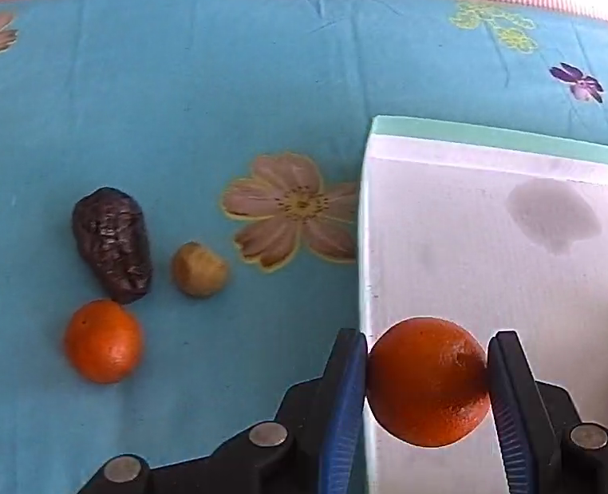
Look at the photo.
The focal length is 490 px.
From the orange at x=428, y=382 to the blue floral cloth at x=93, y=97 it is 10.6 inches.
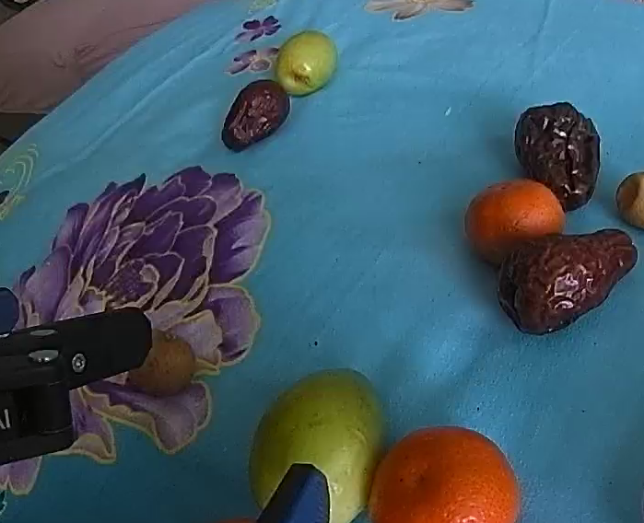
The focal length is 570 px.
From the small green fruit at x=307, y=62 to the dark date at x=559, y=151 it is 7.4 inches.
